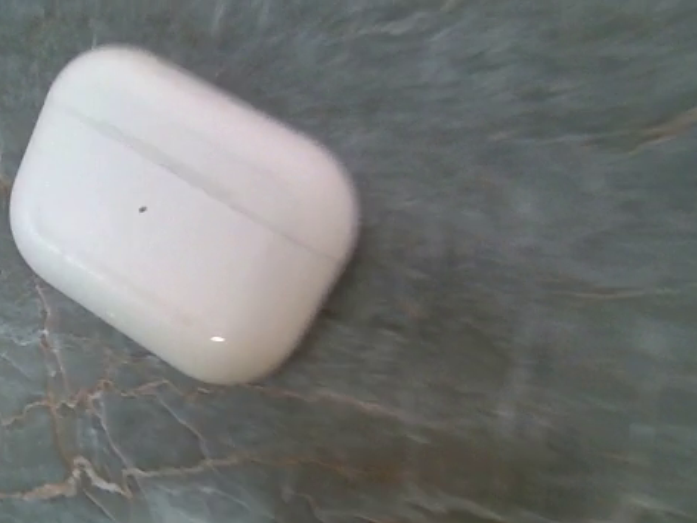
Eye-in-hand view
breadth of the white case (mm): 57
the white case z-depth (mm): 91
